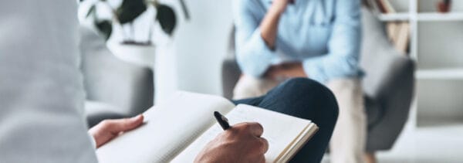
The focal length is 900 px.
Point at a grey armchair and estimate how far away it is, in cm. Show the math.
Location: (375, 83)
Edge pixels: (227, 58), (412, 92)
Size in the image = sqrt((412 - 227)**2 + (92 - 58)**2) = 188 px
True size ~ 75.0 cm
Depth = focal length * true size / size in the image = 900 * 75.0 / 188 = 359.0 cm
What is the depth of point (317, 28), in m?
3.55
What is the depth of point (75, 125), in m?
1.52
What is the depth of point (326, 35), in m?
3.55
